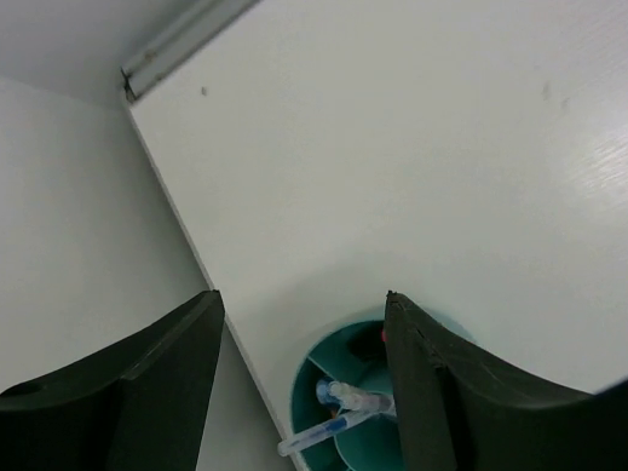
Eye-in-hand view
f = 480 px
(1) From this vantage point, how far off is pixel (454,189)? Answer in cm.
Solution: Approximately 39.8 centimeters
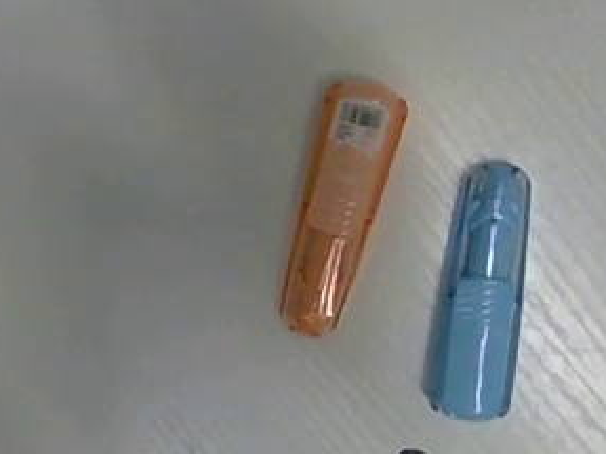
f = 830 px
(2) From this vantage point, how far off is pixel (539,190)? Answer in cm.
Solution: Approximately 28.4 centimeters
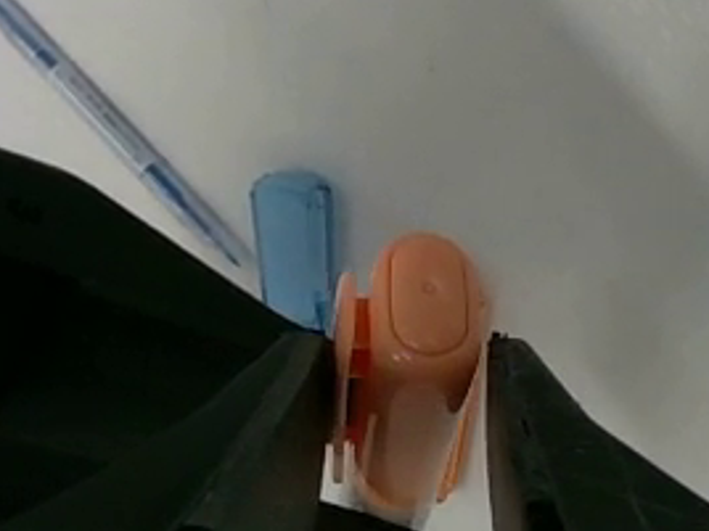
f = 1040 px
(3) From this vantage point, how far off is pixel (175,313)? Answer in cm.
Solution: Approximately 16.9 centimeters
